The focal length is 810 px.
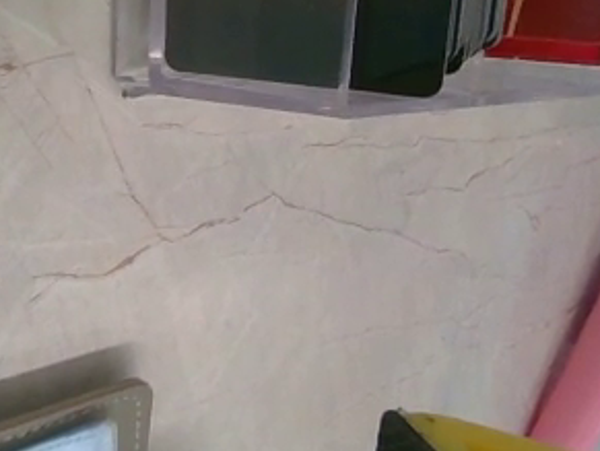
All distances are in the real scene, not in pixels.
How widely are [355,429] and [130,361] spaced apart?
102 mm

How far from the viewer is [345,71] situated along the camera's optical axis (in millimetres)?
143

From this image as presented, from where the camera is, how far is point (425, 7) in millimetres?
139

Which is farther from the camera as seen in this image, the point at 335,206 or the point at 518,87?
the point at 518,87

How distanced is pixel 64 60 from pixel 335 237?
0.103 metres

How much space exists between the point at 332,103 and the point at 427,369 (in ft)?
0.539

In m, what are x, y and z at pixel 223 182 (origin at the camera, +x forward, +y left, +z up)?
(0.194, 0.018, 0.010)

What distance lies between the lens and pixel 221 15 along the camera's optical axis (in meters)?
0.150

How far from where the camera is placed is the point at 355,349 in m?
0.256

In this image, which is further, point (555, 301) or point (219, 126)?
point (555, 301)

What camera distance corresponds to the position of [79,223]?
16.7 centimetres

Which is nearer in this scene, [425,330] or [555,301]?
[425,330]

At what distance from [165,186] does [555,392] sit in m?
0.240

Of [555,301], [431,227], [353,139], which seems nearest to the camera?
[353,139]

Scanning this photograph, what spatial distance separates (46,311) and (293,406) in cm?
9.5

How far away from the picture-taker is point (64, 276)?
0.168m

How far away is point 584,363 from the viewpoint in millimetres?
360

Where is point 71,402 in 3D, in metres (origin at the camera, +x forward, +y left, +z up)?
(0.171, 0.049, -0.038)

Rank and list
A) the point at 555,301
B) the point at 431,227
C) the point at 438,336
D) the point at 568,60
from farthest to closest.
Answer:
the point at 555,301, the point at 438,336, the point at 431,227, the point at 568,60

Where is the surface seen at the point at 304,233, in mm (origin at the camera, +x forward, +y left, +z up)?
(222, -1, -2)

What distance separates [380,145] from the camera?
9.29 inches

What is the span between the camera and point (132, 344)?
0.617 feet

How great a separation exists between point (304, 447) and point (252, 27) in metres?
0.146
